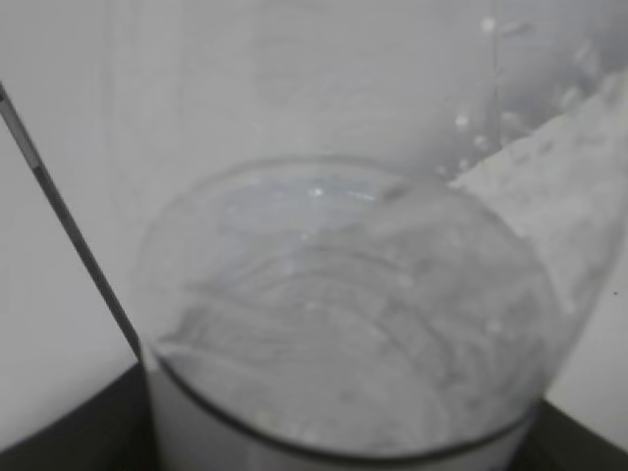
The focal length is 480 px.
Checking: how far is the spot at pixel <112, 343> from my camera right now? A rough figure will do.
About 30cm
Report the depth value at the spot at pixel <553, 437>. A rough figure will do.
About 7cm
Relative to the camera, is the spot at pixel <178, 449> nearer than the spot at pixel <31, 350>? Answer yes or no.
Yes
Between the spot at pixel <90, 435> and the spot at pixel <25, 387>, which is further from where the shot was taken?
The spot at pixel <25, 387>
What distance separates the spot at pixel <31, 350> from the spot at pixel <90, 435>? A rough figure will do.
About 24cm
